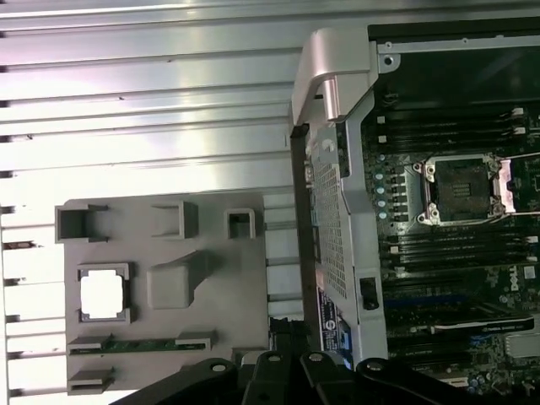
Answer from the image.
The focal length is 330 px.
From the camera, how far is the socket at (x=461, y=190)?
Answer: 0.359 m
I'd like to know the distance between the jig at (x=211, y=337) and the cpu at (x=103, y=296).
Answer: 0.120 m
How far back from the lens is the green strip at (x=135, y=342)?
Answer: 0.353 m
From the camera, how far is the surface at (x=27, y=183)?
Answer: 0.367 m
